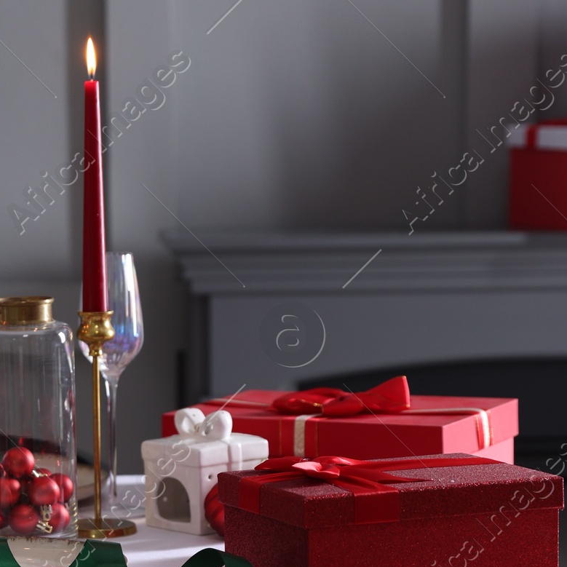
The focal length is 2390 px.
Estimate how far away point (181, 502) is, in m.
2.293
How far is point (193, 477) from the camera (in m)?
2.259
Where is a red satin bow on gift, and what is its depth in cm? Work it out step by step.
Position in the image: (344, 476)
Endpoints: (204, 500), (494, 465)
Size in the image = √((494 − 204)² + (500 − 465)²) = 292 px
Real size ≈ 24.6 cm
Depth = focal length × real size / size in the image = 2390 × 24.6 / 292 = 201.3 cm
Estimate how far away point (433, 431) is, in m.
2.190
